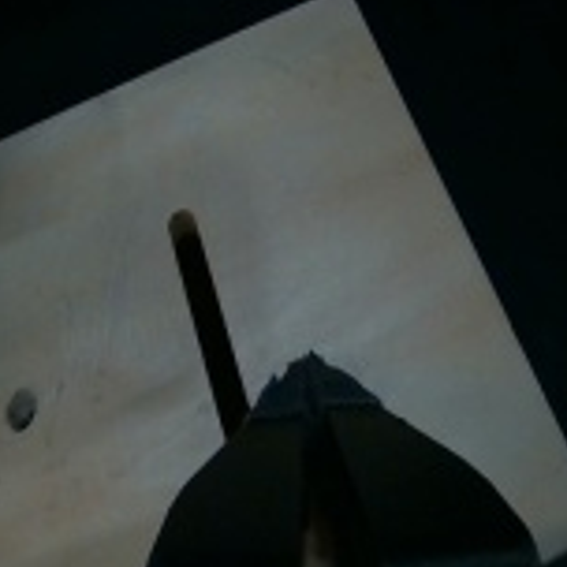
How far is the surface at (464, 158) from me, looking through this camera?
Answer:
30.4 cm
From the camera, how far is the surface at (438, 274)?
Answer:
15.7 cm
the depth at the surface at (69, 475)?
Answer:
14.0 cm
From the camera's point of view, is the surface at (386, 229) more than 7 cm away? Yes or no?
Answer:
yes
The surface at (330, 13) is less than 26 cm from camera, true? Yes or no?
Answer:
yes
